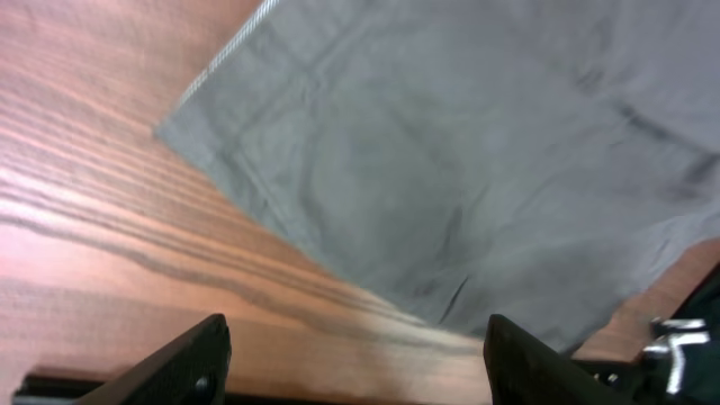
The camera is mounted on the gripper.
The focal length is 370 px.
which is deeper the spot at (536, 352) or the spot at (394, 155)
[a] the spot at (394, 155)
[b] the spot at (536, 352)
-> a
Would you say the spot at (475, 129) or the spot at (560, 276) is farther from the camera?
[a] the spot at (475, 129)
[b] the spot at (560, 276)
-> b
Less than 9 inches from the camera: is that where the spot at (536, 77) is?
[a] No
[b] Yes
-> a
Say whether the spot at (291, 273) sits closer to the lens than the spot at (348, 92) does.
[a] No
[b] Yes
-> a
